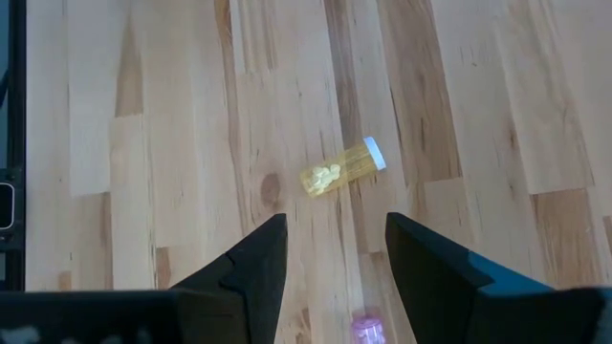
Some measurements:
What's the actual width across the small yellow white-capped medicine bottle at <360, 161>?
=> I'd say 2.3 centimeters.
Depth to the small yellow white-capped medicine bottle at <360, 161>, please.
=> I'd say 24.8 centimeters.
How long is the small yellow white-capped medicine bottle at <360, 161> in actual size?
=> close to 6.7 centimeters
